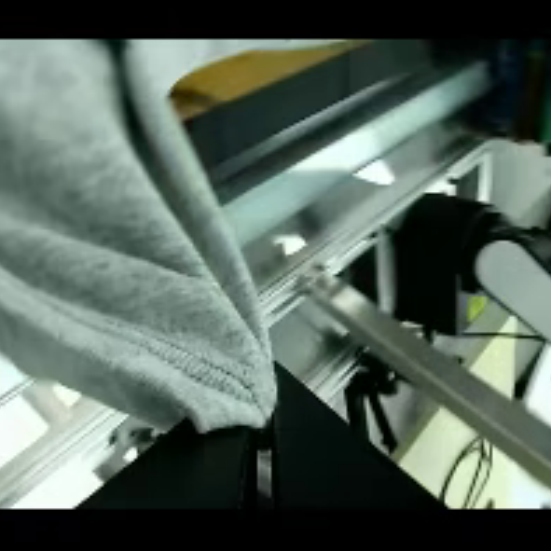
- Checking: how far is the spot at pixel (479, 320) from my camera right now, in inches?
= 37.1
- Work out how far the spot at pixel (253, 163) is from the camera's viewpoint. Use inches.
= 21.0
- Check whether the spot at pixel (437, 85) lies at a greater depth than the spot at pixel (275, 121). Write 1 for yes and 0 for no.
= 1
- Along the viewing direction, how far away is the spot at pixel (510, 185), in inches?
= 37.0
